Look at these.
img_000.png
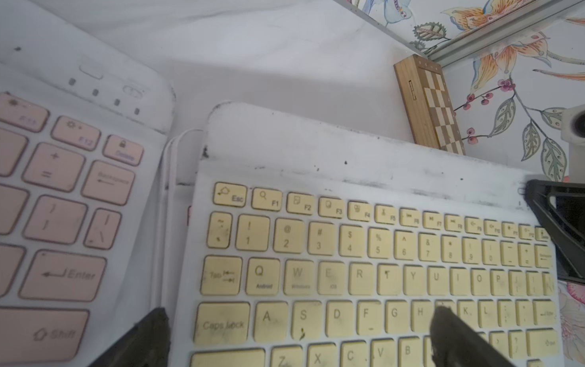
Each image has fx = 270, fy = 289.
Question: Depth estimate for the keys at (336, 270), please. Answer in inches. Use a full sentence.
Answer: Seen from the camera, the keys at (336, 270) lie at a depth of 4.7 inches.

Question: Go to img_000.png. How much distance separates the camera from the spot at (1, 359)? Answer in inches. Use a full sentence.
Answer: In camera coordinates, the spot at (1, 359) has a depth of 3.4 inches.

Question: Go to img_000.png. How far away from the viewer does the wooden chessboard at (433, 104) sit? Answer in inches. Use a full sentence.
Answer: From the lens, the wooden chessboard at (433, 104) is about 14.1 inches away.

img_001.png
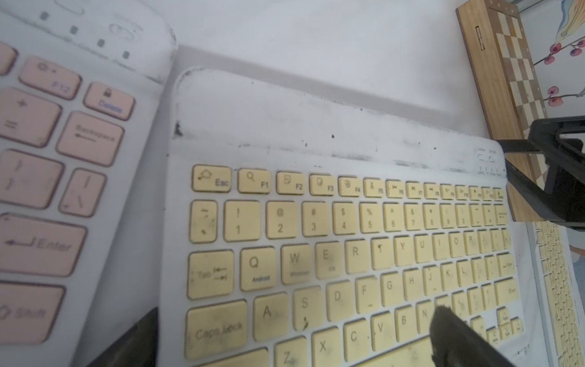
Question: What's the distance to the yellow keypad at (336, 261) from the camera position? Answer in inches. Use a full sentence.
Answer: In this image, the depth of the yellow keypad at (336, 261) is roughly 4.9 inches.

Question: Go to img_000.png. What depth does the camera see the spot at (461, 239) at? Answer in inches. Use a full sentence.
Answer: From where the picture was taken, the spot at (461, 239) is about 6.1 inches away.

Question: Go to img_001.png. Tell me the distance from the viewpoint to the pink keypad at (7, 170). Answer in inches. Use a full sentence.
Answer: The pink keypad at (7, 170) lies at roughly 3.2 inches from the camera.

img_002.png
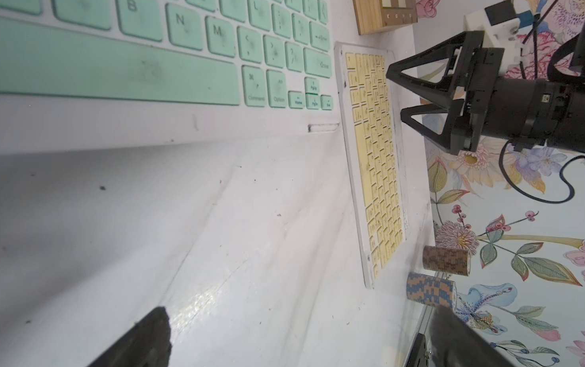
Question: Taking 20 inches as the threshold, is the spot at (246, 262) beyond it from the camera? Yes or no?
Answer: No

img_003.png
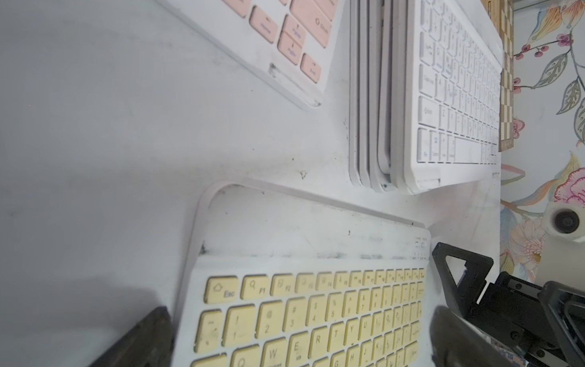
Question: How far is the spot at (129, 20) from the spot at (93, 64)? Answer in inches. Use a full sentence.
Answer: The real-world distance between the spot at (129, 20) and the spot at (93, 64) is approximately 0.7 inches.

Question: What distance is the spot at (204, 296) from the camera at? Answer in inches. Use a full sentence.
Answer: From the viewpoint of this photo, the spot at (204, 296) is 4.2 inches away.

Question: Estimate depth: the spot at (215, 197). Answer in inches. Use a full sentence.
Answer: The image puts the spot at (215, 197) at a depth of 4.3 inches.

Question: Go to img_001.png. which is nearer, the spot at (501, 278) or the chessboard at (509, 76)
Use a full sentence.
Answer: Of the spot at (501, 278) and the chessboard at (509, 76), the camera is closer to the spot at (501, 278).

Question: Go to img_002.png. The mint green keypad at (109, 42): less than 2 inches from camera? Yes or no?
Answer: No

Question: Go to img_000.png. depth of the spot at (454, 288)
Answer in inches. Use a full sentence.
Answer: From where the picture was taken, the spot at (454, 288) is about 5.8 inches away.

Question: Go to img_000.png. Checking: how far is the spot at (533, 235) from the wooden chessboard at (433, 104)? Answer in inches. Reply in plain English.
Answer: Straight-line distance, the spot at (533, 235) to the wooden chessboard at (433, 104): 8.9 inches.

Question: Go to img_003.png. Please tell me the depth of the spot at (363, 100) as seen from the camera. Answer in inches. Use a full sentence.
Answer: The camera is separated from the spot at (363, 100) by 6.6 inches.

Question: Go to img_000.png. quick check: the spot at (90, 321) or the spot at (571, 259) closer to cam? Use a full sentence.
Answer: Of the spot at (90, 321) and the spot at (571, 259), the lower depth value goes to the spot at (90, 321).

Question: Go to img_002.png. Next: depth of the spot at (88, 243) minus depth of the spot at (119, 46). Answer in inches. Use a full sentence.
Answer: The spot at (88, 243) sits deeper in the scene than the spot at (119, 46), by 0.8 inches.

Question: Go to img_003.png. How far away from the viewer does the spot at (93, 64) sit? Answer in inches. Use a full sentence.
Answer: From where the picture was taken, the spot at (93, 64) is about 3.2 inches away.

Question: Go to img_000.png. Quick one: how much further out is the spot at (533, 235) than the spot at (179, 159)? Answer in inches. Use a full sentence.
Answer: Along the optical axis, the spot at (533, 235) is offset behind the spot at (179, 159) by 2.0 inches.

